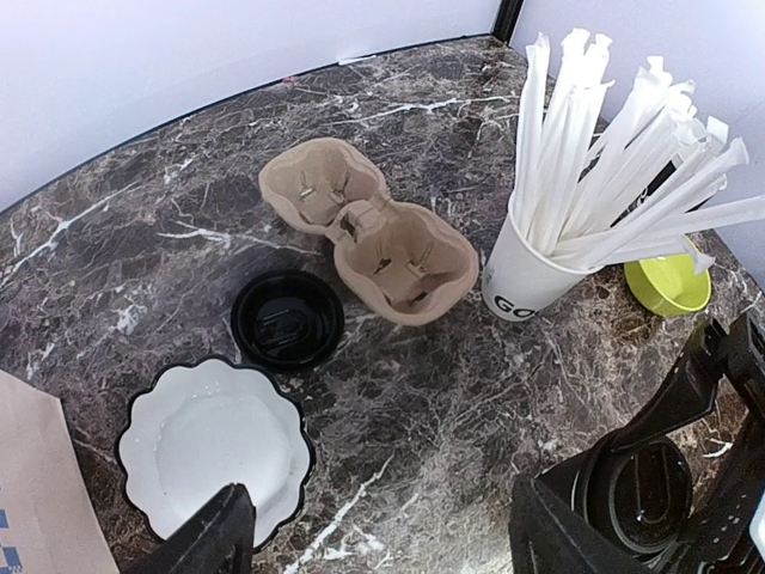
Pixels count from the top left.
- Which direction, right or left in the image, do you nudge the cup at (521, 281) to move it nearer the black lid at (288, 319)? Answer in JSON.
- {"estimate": "left"}
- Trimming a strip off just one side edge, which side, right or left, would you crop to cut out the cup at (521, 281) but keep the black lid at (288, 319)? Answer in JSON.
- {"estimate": "right"}
